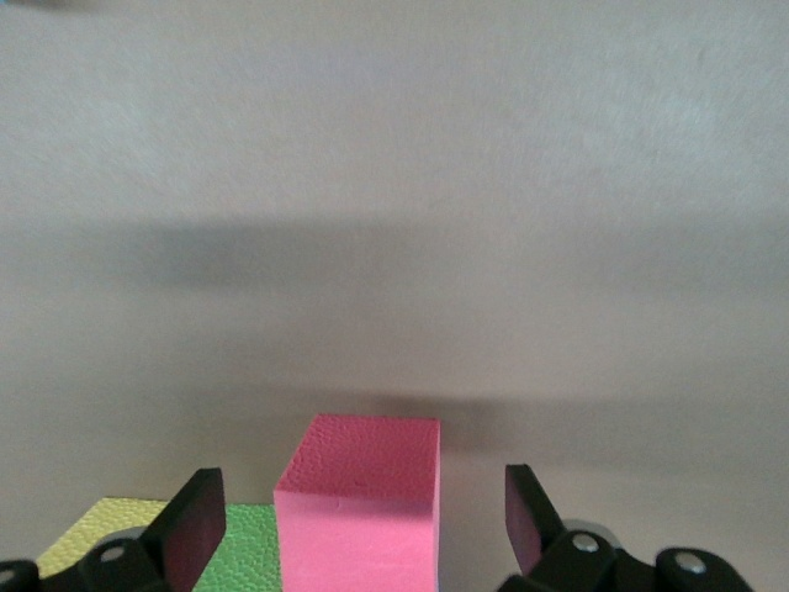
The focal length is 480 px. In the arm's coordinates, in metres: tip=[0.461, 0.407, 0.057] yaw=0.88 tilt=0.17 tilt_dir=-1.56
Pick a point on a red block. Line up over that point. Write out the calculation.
Red block: at (364, 475)
Going straight down, the gripper lands at: (390, 395)
Offset right in the image ≈ -0.003 m
Offset up in the image ≈ -0.010 m
Image right, in the arm's axes = (cos(yaw), sin(yaw)) = (cos(0.88), sin(0.88)) = (0.637, 0.771)
Image up, in the arm's axes = (-sin(yaw), cos(yaw)) = (-0.771, 0.637)
Move = offset right × image right + offset up × image up = -0.003 × (0.637, 0.771) + (-0.010) × (-0.771, 0.637) = (0.006, -0.009) m
Target = tip + move = (0.461, 0.407) + (0.006, -0.009) = (0.467, 0.398) m
Length of the move = √(0.006² + (-0.009)²) = 0.011 m
Lined up to begin with (within 0.02 m)? 0.011 < 0.02, so yes
